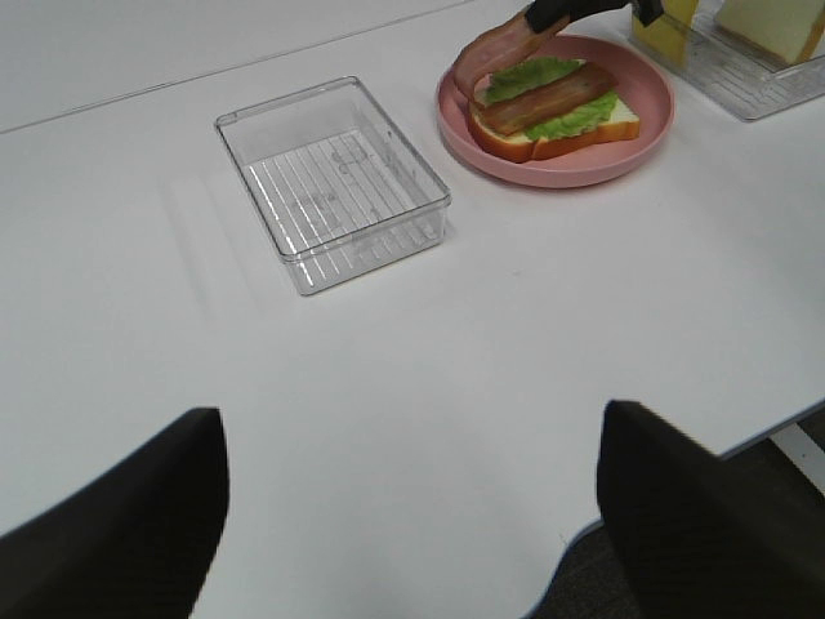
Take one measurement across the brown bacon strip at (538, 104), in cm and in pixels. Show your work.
Actual span ≈ 11.9 cm
Edge pixels: (490, 126), (609, 73)
Span in the image = √((609 - 490)² + (126 - 73)²) = 130 px
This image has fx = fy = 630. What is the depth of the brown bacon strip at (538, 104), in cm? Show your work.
Distance from the camera = focal length · actual span / span in the image = 630 · 11.9 / 130 = 57.7 cm
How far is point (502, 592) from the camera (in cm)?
33.2
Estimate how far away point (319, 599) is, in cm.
33.5
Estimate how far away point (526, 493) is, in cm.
36.6
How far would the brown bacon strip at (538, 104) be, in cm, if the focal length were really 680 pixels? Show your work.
Distance from the camera = focal length · actual span / span in the image = 680 · 11.9 / 130 = 62.2 cm
